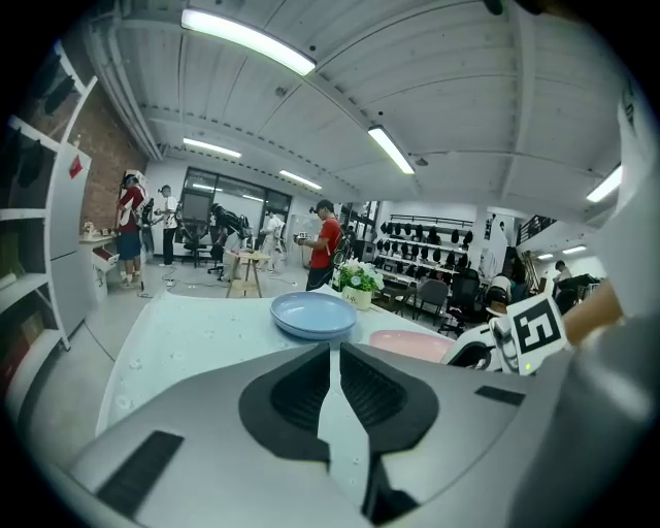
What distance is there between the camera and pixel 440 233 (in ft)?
9.60

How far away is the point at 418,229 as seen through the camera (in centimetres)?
304.1

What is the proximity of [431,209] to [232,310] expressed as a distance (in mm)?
9978

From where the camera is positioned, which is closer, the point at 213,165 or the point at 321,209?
the point at 321,209

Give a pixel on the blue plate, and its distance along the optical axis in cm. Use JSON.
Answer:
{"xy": [312, 314], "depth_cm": 47.5}

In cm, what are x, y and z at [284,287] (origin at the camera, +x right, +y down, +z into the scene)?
(-106.7, 45.5, 318.8)

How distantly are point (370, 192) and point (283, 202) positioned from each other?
10.075 ft

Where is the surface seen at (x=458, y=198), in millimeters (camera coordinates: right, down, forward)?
(3125, -1705, 3171)

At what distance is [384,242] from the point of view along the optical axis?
363.6 centimetres

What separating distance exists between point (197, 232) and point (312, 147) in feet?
13.34

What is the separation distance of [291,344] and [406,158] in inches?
109.83

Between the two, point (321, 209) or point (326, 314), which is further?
point (321, 209)

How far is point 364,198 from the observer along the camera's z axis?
4748 mm

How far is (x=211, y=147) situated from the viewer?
7.081ft

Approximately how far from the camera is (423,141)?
6.083 feet

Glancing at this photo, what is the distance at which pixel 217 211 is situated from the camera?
230.0 centimetres

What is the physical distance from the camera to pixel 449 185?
9.195 feet
